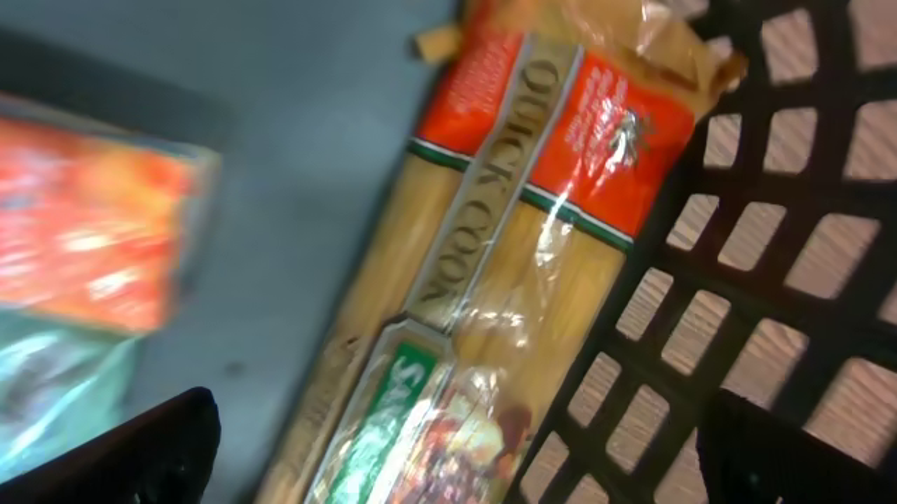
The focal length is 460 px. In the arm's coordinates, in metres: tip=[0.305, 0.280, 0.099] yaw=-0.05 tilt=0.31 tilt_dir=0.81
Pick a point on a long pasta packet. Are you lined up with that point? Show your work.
Long pasta packet: at (477, 266)
Where the gripper would land: (414, 326)
Error right in the picture ≈ 0.019 m
Error up in the picture ≈ 0.019 m
Picture right, in the arm's axes = (cos(yaw), sin(yaw)) = (cos(-0.05), sin(-0.05)) = (0.999, -0.050)
Picture up, in the arm's axes = (-sin(yaw), cos(yaw)) = (0.050, 0.999)
Move = error right × picture right + error up × picture up = 0.019 × (0.999, -0.050) + 0.019 × (0.050, 0.999) = (0.020, 0.018) m
Goal = tip + move = (0.305, 0.280) + (0.020, 0.018) = (0.325, 0.298) m
Length of the move = √(0.020² + 0.018²) = 0.027 m
Lined up (within 0.02 m)? 0.027 ≥ 0.02, so no
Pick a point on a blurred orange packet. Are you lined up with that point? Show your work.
Blurred orange packet: at (84, 223)
Where the gripper would land: (414, 326)
Error right in the picture ≈ -0.088 m
Error up in the picture ≈ 0.034 m
Picture right, in the arm's axes = (cos(yaw), sin(yaw)) = (cos(-0.05), sin(-0.05)) = (0.999, -0.050)
Picture up, in the arm's axes = (-sin(yaw), cos(yaw)) = (0.050, 0.999)
Move = error right × picture right + error up × picture up = -0.088 × (0.999, -0.050) + 0.034 × (0.050, 0.999) = (-0.086, 0.038) m
Goal = tip + move = (0.305, 0.280) + (-0.086, 0.038) = (0.219, 0.318) m
Length of the move = √((-0.086)² + 0.038²) = 0.094 m
Lined up (within 0.02 m)? 0.094 ≥ 0.02, so no
